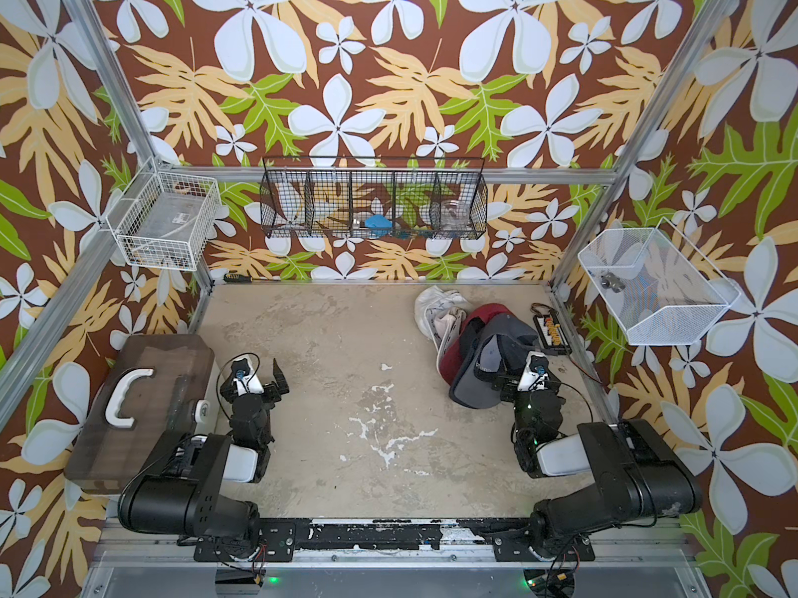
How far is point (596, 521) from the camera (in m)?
0.538
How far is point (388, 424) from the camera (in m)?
0.921
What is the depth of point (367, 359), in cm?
104.5
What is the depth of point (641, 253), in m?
0.883
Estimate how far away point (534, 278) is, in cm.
127.5
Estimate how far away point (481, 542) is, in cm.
77.1
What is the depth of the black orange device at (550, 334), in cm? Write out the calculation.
Edges: (543, 314), (558, 355)
True size ~ 13.5 cm
Size in the image = sqrt((558 - 543)**2 + (355 - 314)**2) = 44 px
Focal length ~ 370 px
Distance from the camera = focal length * true size / size in the image = 370 * 13.5 / 44 = 113.5 cm
